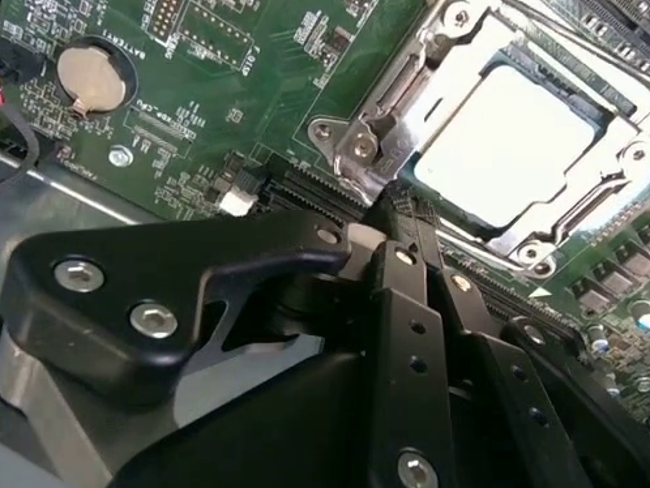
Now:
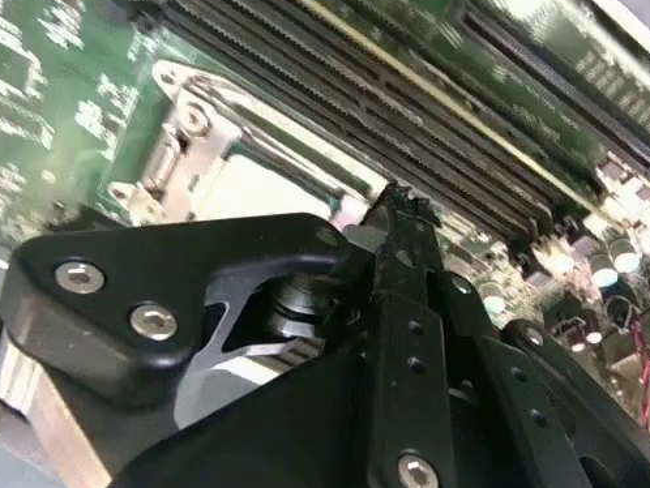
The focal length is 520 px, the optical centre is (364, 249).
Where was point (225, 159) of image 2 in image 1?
[482, 74]
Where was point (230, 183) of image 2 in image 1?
[478, 107]
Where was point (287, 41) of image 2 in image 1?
out of view
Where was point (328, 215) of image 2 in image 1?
[590, 144]
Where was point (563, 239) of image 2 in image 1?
out of view
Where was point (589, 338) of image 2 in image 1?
out of view
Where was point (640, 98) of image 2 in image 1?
out of view
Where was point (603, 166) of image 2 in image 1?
out of view
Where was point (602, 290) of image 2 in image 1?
out of view
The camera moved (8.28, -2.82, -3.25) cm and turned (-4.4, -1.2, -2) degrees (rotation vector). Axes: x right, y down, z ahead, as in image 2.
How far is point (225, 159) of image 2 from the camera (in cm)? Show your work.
In image 1: (482, 74)
Lens distortion: small
Corrected for the turn = (482, 74) rotated by (4.4, 1.2, 2) degrees = (504, 32)
Parallax in x = 504 - 225 = 279 px
Pixels from centre = 504 - 364 = 140 px
Depth = (focal length * move right - pixels from centre * move ahead) / parallax = (520 * 8.28 - 140 * (-3.25)) / 279 = (4305.6 - (-455)) / 279 = 4760.6 / 279 = 17.1 cm
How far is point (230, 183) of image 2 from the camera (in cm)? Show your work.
In image 1: (478, 107)
Lens distortion: small
Corrected for the turn = (478, 107) rotated by (4.4, 1.2, 2) degrees = (498, 67)
Parallax in x = 498 - 230 = 268 px
Pixels from centre = 498 - 364 = 134 px
Depth = (focal length * move right - pixels from centre * move ahead) / parallax = (520 * 8.28 - 134 * (-3.25)) / 268 = (4305.6 - (-435.5)) / 268 = 4741.1 / 268 = 17.7 cm
